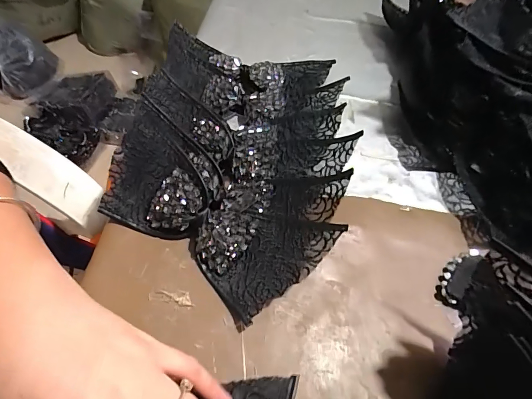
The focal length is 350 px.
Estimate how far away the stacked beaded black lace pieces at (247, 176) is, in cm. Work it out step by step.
Endpoints: (334, 60), (226, 307)
Real size ≈ 26.4 cm
Size in pixels = √((334 - 226)² + (307 - 60)²) = 270 px
Depth = focal length × real size / size in pixels = 350 × 26.4 / 270 = 34.2 cm
